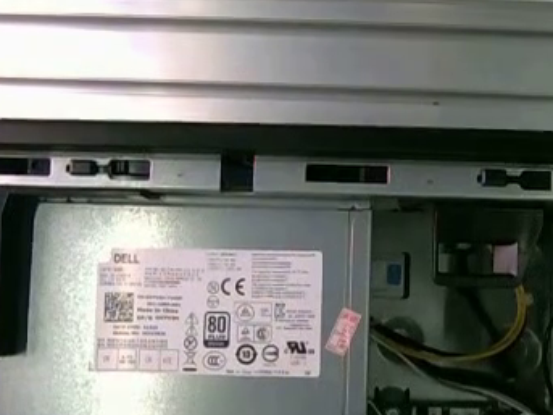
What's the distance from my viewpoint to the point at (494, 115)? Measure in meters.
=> 0.376
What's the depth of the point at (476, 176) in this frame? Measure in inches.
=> 8.0
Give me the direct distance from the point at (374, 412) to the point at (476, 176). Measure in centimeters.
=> 18.4
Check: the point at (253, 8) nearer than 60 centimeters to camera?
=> Yes
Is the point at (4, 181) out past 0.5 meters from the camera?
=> No
